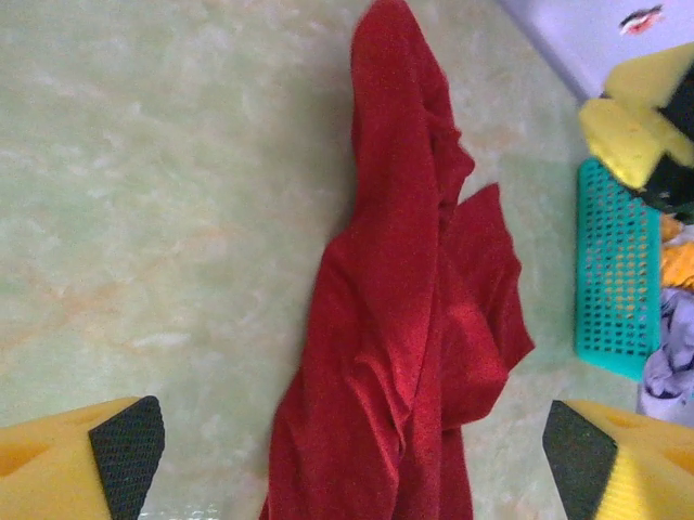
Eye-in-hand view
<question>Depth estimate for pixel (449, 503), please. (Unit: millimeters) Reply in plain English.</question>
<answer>The distance from the camera to pixel (449, 503) is 381 millimeters.</answer>
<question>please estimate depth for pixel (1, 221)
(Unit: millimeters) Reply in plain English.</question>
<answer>From where the picture was taken, pixel (1, 221) is about 197 millimeters away.</answer>
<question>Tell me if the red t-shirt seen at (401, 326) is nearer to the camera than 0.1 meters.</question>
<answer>No</answer>
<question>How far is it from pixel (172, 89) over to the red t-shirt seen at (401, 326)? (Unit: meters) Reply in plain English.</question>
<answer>Pixel (172, 89) and the red t-shirt seen at (401, 326) are 0.202 meters apart.</answer>
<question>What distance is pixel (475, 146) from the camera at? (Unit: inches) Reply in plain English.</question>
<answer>Pixel (475, 146) lies at roughly 17.6 inches from the camera.</answer>
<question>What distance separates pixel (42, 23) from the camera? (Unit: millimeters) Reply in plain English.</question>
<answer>The distance from the camera to pixel (42, 23) is 211 millimeters.</answer>
